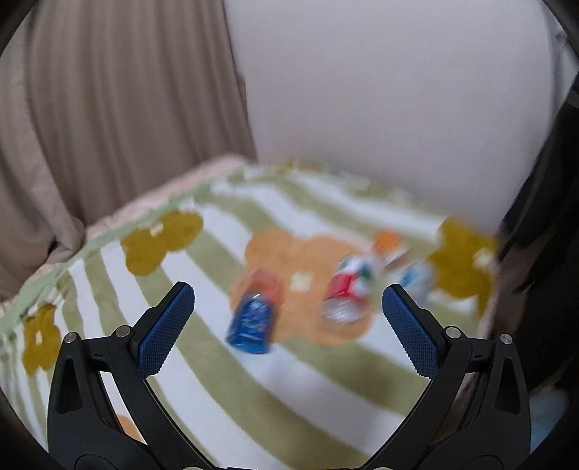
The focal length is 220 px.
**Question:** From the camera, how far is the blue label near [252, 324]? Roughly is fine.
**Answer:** Roughly 29 cm.

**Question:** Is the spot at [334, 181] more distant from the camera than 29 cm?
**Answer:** Yes.

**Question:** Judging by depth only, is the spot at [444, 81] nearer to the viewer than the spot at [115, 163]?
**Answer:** Yes.

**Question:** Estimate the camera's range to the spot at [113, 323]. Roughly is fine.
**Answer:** Roughly 33 cm.

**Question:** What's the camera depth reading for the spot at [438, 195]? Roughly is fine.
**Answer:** Roughly 60 cm.

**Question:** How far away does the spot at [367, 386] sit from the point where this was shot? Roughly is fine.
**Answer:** Roughly 23 cm.

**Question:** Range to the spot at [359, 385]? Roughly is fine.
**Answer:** Roughly 23 cm.

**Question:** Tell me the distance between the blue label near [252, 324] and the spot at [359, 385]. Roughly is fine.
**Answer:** Roughly 18 cm.

